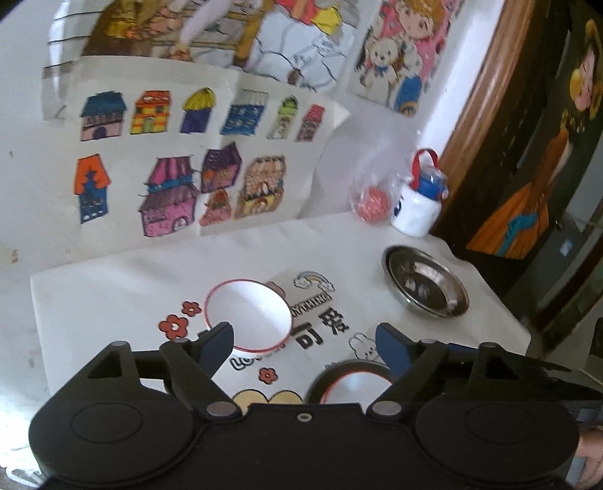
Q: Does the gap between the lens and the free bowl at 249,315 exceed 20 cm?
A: Yep.
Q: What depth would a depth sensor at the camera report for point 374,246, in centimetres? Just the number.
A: 51.9
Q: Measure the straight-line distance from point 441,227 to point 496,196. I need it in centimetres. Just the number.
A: 30.0
